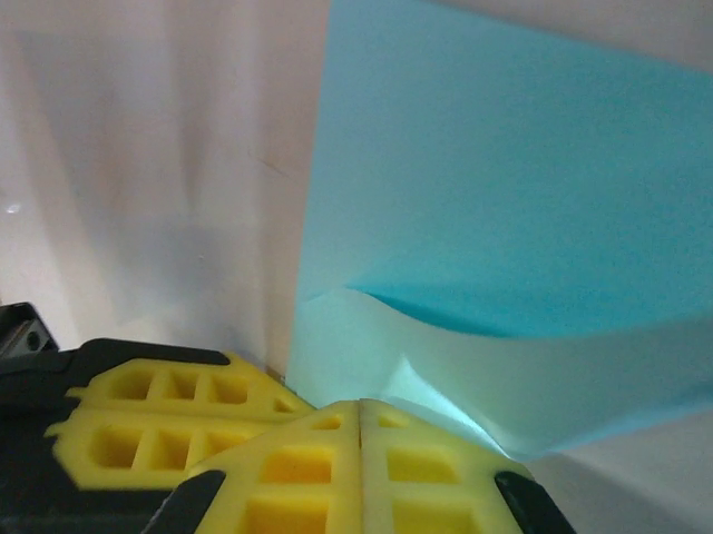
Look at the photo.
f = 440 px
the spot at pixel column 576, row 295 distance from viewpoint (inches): 2.6
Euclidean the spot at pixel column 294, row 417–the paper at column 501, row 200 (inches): 3.0
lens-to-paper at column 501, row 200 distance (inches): 2.7
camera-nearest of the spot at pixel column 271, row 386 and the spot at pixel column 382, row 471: spot at pixel column 382, row 471
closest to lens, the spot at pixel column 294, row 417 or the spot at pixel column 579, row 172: spot at pixel column 579, row 172
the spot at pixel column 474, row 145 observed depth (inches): 2.7
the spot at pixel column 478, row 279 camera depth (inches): 3.0
